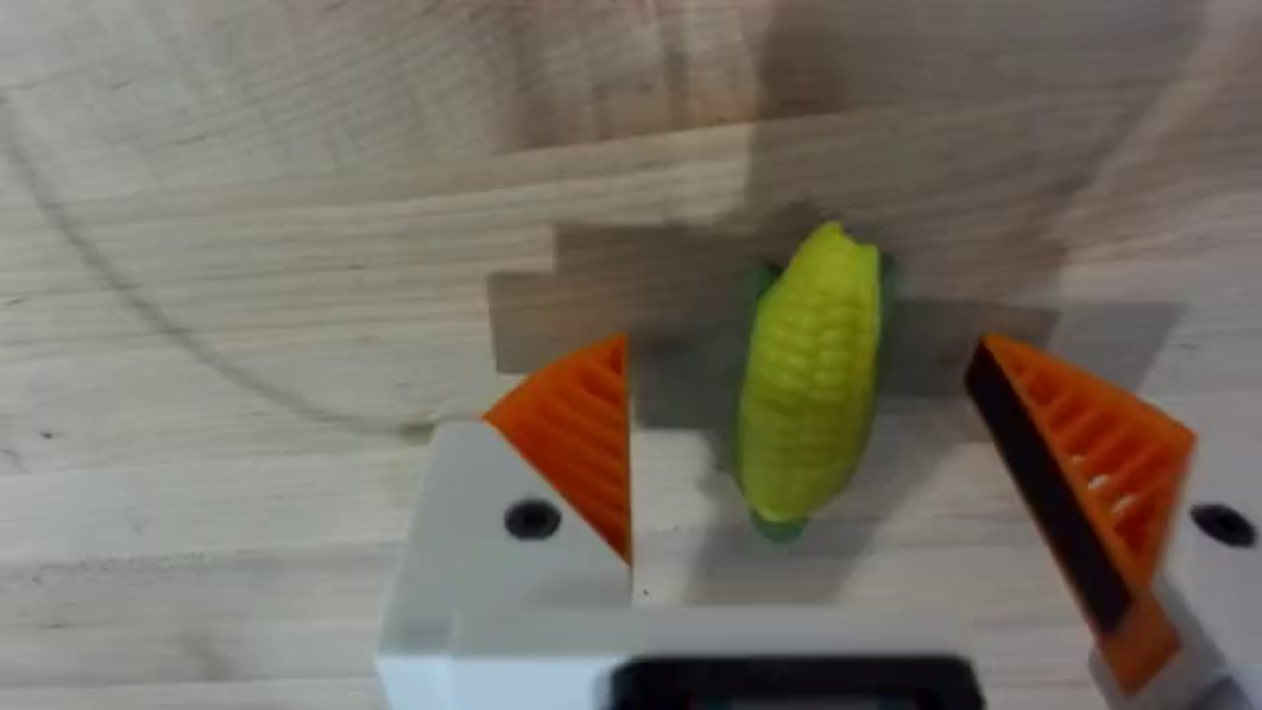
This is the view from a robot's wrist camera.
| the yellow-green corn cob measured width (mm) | 30 |
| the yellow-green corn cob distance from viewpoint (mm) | 160 |
